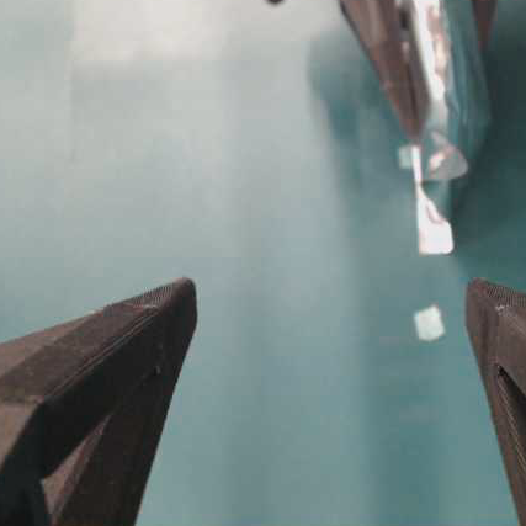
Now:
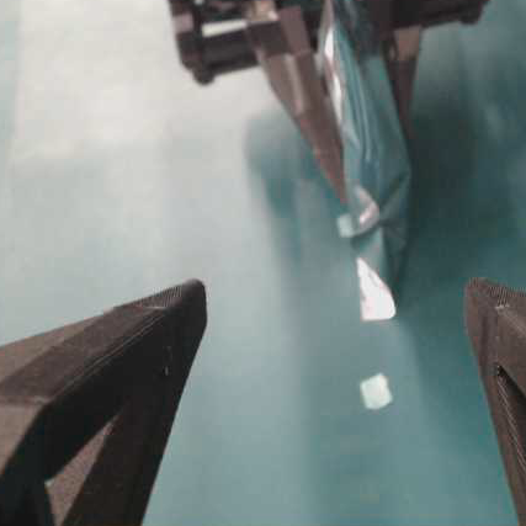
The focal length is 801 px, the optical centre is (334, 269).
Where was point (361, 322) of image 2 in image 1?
[419, 254]
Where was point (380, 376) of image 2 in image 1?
[434, 308]
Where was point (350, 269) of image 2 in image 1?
[409, 200]
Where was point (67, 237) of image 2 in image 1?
[129, 148]
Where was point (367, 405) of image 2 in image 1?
[420, 337]
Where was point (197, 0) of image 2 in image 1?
out of view
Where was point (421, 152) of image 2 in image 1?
[486, 86]
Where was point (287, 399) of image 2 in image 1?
[343, 325]
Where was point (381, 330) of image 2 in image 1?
[439, 262]
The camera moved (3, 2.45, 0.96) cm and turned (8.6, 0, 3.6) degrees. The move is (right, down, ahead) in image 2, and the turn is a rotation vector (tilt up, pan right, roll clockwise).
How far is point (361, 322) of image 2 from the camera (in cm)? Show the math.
In image 1: (419, 254)
Lens distortion: small
With the camera's turn undone = (419, 254) rotated by (-8.6, 0, -3.6) degrees = (422, 369)
Parallax in x = 422 - 361 = 61 px
Pixels from centre = 422 - 334 = 88 px
Depth = (focal length * move right - pixels from centre * move ahead) / parallax = (801 * 3 - 88 * 0.96) / 61 = (2403 - 84.48) / 61 = 2318.52 / 61 = 38.0 cm
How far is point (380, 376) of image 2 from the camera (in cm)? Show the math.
In image 1: (434, 308)
Lens distortion: small
With the camera's turn undone = (434, 308) rotated by (-8.6, 0, -3.6) degrees = (442, 424)
Parallax in x = 442 - 380 = 62 px
Pixels from centre = 442 - 334 = 108 px
Depth = (focal length * move right - pixels from centre * move ahead) / parallax = (801 * 3 - 108 * 0.96) / 62 = (2403 - 103.68) / 62 = 2299.32 / 62 = 37.1 cm
